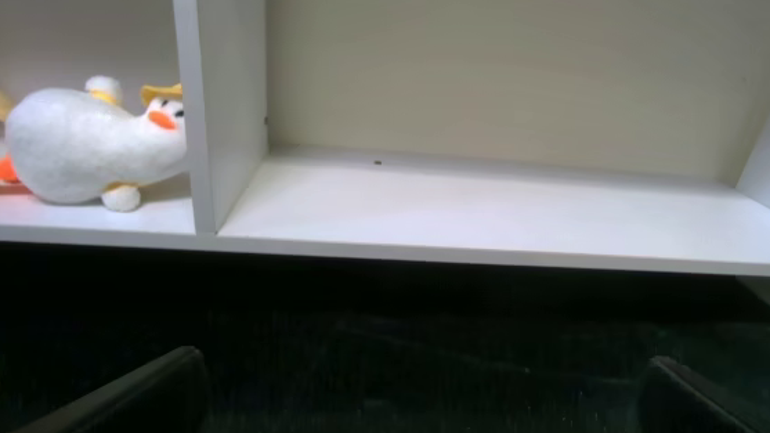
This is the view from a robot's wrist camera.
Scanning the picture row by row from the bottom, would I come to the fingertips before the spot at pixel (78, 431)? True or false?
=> False.
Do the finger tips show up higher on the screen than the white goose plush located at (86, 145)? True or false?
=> False.
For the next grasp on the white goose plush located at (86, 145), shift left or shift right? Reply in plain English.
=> The side of the gripper that the white goose plush located at (86, 145) is on is the left.
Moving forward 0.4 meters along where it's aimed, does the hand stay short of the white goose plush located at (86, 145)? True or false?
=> false
